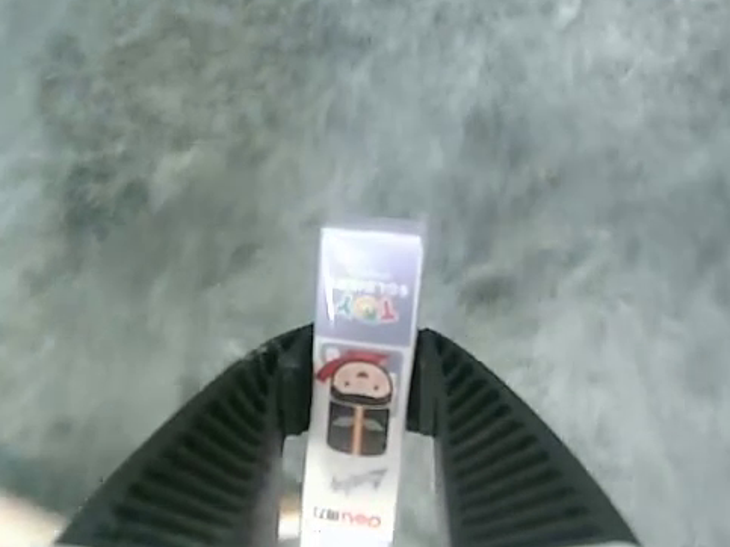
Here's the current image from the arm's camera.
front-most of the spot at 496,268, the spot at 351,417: The spot at 351,417.
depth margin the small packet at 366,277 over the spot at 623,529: 38 mm.
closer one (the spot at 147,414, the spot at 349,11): The spot at 349,11.
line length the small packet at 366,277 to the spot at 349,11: 69 mm.
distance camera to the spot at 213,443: 100 mm.
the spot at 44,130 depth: 169 mm.
